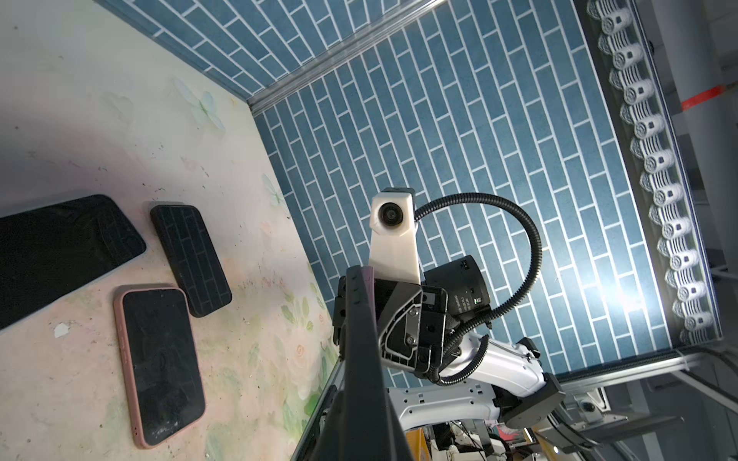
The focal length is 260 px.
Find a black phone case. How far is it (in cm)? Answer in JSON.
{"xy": [178, 219], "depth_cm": 35.9}
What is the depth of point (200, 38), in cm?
51.7
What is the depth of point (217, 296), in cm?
38.2
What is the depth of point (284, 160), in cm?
79.3
